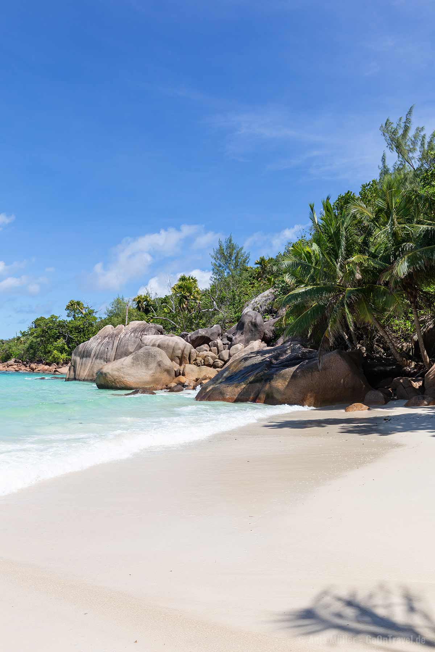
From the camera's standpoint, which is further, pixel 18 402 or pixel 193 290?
pixel 193 290

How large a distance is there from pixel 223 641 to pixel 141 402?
15.5 m

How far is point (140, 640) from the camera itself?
7.57 feet

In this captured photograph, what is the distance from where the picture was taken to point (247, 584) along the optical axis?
113 inches

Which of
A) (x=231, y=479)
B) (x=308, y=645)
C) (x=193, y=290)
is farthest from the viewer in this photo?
(x=193, y=290)

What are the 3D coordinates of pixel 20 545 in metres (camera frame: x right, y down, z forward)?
(-1.56, 1.74, 3.60)

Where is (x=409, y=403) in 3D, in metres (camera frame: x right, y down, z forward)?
(5.81, 2.34, 13.73)

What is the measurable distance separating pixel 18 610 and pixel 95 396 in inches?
716

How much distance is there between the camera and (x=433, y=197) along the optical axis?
634 inches

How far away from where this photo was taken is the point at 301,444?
8.09m

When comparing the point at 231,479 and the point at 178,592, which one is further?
the point at 231,479

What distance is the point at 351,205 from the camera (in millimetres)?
17234

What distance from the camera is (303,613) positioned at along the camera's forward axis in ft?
8.28

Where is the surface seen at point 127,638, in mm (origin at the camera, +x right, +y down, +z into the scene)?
(-464, 1602, 2330)

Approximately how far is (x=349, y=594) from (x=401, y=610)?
0.31m

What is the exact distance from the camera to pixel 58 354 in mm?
56344

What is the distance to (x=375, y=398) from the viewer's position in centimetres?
1511

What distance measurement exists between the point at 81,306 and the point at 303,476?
56127mm

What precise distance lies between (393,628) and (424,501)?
2.28 metres

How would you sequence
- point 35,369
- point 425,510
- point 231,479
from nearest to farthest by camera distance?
point 425,510 < point 231,479 < point 35,369

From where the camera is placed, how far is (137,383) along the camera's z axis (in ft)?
81.7

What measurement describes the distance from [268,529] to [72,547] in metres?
1.58

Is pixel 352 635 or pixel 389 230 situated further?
pixel 389 230
